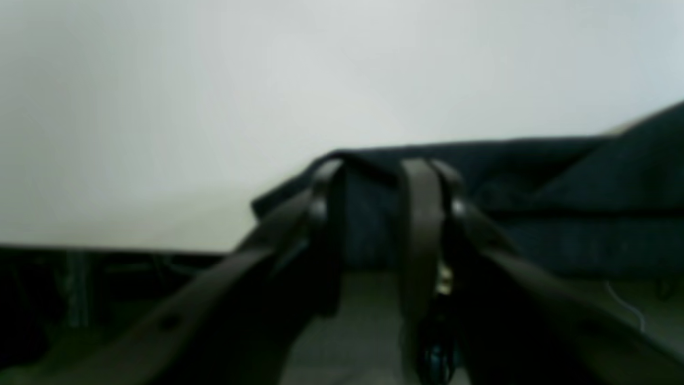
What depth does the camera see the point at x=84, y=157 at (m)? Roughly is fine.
0.14 m
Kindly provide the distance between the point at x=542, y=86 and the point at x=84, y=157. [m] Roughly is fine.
0.17 m
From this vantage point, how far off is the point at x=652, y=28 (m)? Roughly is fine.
0.13 m
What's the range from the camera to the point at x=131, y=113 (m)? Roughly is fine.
0.14 m
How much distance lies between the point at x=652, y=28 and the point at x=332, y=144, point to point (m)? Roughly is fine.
0.13 m
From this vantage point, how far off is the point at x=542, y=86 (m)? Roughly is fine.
0.13 m
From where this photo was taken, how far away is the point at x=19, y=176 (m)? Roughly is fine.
0.14 m
